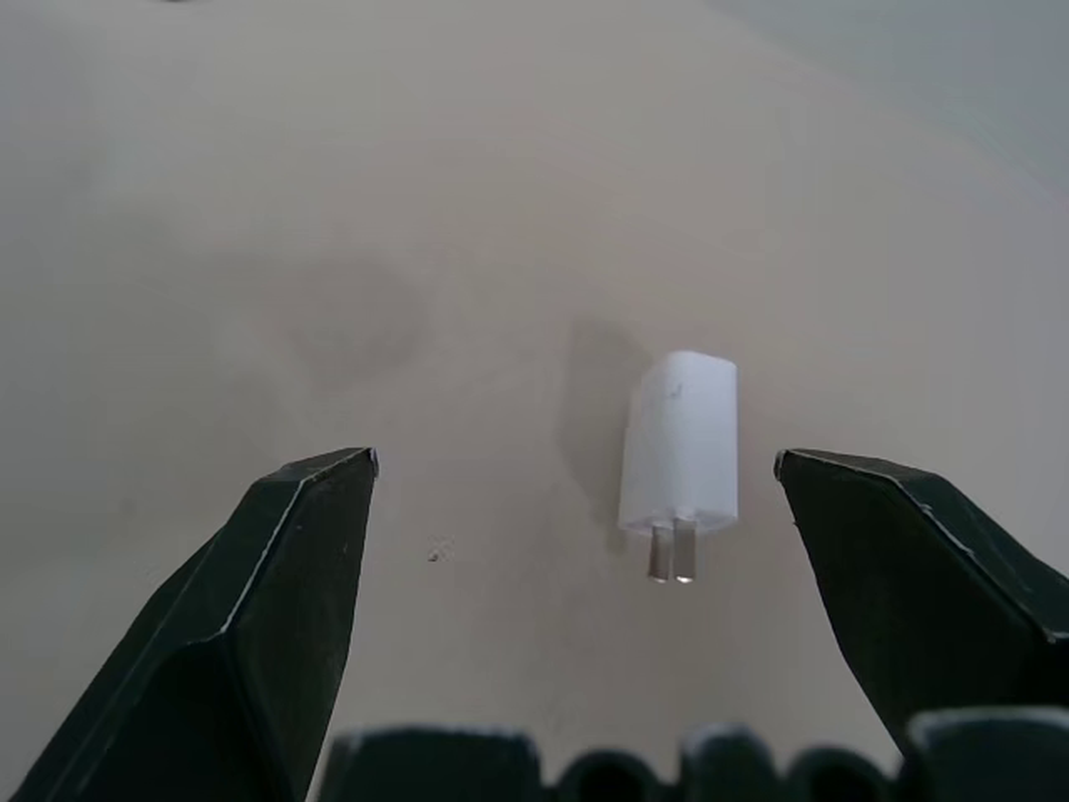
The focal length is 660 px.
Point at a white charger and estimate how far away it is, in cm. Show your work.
Position in the image: (680, 446)
Endpoints: (674, 576), (689, 351)
Size in the image = √((689 - 674)² + (576 - 351)²) = 225 px
Actual size ≈ 6.1 cm
Distance = focal length · actual size / size in the image = 660 · 6.1 / 225 = 17.9 cm
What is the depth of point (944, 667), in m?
0.066
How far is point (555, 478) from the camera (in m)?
0.200
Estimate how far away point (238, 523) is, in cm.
6.8
